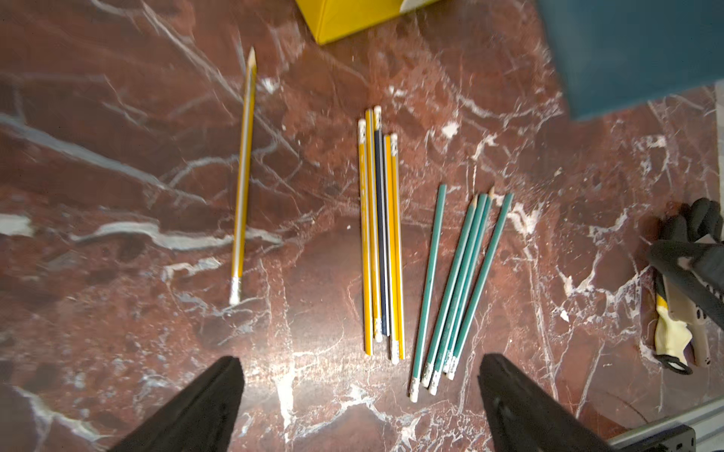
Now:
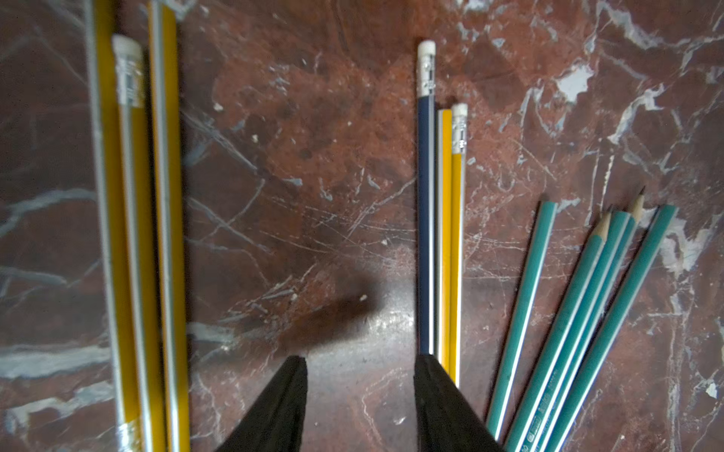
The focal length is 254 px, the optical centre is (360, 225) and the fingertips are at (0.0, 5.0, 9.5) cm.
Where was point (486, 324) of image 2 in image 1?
[416, 251]
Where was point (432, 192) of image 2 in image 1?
[382, 173]
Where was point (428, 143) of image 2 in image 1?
[379, 150]
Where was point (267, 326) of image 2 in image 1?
[298, 236]
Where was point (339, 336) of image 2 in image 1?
[335, 247]
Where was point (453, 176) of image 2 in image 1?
[392, 167]
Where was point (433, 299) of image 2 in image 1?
[385, 232]
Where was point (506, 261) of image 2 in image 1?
[424, 216]
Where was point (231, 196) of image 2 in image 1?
[286, 168]
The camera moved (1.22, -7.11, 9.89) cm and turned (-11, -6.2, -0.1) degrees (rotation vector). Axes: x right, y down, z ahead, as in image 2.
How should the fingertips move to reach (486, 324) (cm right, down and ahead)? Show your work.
Same point in image 1: (416, 251)
Lens distortion: small
Without the rotation = (416, 251) rotated by (11, 6.2, 0.1) degrees = (446, 202)
Parallax in y = 202 - 324 = -122 px
Pixels from centre = 202 - 225 = -23 px
Depth = (focal length * move down - pixels from centre * move ahead) / parallax = (254 * (-7.11) - (-23) * 9.89) / (-122) = (-1805.94 - (-227.47)) / (-122) = -1578.47 / (-122) = 12.9 cm
Right of the camera ~ 6.5 cm
Down from the camera ~ 4.8 cm
From the fingertips = (right, down, depth) - fingertips = (6.5, 4.8, 12.9) - (0.0, 5.0, 9.5) = (6.5, -0.2, 3.4) cm
Would the fingertips close on that exact spot? no
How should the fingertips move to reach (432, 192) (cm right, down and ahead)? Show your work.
Same point in image 1: (382, 173)
Lens distortion: small
Without the rotation = (382, 173) rotated by (11, 6.2, 0.1) degrees = (413, 118)
Parallax in y = 118 - 192 = -74 px
Pixels from centre = 118 - 225 = -107 px
Depth = (focal length * move down - pixels from centre * move ahead) / parallax = (254 * (-7.11) - (-107) * 9.89) / (-74) = (-1805.94 - (-1058.23)) / (-74) = -747.71 / (-74) = 10.1 cm
Right of the camera = (x - centre x) * depth / focal length = (432 - 360) * 10.1 / 254 = 2.9 cm
Down from the camera = (y - centre y) * depth / focal length = (192 - 225) * 10.1 / 254 = -1.3 cm
From the fingertips = (right, down, depth) - fingertips = (2.9, -1.3, 10.1) - (0.0, 5.0, 9.5) = (2.9, -6.3, 0.6) cm
Would the fingertips close on that exact spot? no
